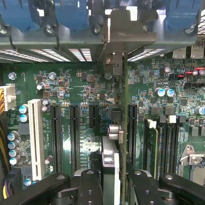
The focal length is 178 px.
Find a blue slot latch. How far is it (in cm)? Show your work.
Position in the image: (69, 10)
Opposite edges: (55, 11), (86, 8)
Size in pixels = √((86 − 55)² + (11 − 8)²) = 31 px
True size ≈ 1.1 cm
Depth = focal length × true size / size in pixels = 178 × 1.1 / 31 = 6.3 cm
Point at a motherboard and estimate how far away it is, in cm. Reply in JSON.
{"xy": [78, 86], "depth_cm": 19.0}
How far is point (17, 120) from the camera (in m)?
0.193
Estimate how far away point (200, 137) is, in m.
0.200
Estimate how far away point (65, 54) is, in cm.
11.7
